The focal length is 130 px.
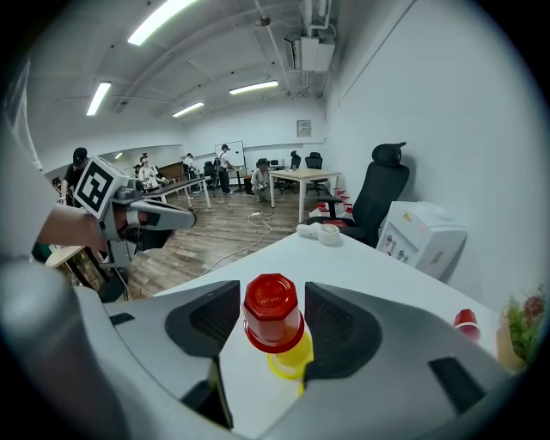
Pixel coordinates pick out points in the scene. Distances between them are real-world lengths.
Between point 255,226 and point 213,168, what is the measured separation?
4.012m

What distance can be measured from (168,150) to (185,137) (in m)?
0.913

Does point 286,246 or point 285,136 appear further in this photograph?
point 285,136

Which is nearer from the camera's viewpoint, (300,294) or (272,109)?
(300,294)

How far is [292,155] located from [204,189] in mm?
2611

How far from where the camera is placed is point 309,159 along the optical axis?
138.49 inches

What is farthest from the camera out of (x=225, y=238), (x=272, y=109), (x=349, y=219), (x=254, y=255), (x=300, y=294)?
(x=272, y=109)

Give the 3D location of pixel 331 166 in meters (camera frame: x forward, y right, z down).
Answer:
(3.107, 1.501, -1.345)

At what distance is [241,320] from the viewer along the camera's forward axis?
20.5 centimetres

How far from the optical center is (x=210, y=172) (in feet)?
15.985

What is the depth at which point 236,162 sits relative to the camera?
182.00 inches

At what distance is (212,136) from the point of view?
4.367 meters

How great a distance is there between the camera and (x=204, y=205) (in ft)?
10.691

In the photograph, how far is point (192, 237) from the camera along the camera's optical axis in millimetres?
1881

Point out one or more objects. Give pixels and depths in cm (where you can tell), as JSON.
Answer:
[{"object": "bottom cup", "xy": [294, 357]}, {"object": "top cup", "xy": [273, 312], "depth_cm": 8.3}]

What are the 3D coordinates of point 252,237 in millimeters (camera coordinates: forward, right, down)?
(1842, -319, 294)

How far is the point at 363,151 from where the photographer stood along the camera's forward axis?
1.335 metres

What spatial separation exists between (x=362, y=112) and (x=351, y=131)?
18.93 inches
